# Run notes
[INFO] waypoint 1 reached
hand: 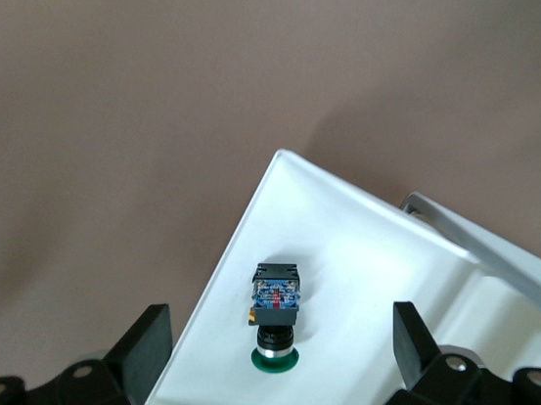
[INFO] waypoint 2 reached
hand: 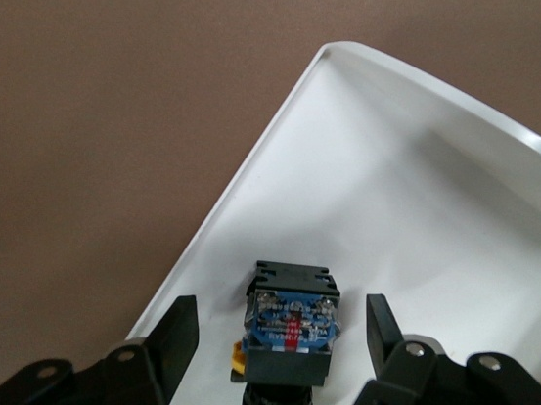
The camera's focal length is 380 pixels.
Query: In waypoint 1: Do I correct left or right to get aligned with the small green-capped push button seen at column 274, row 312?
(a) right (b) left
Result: b
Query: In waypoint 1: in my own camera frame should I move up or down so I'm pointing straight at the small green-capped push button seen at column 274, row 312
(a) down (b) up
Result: a
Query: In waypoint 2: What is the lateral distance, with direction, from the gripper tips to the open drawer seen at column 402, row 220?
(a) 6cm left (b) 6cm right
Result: b
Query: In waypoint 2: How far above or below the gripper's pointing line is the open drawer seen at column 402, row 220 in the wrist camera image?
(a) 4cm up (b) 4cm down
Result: a
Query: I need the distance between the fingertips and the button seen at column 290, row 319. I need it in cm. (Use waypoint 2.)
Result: 2cm
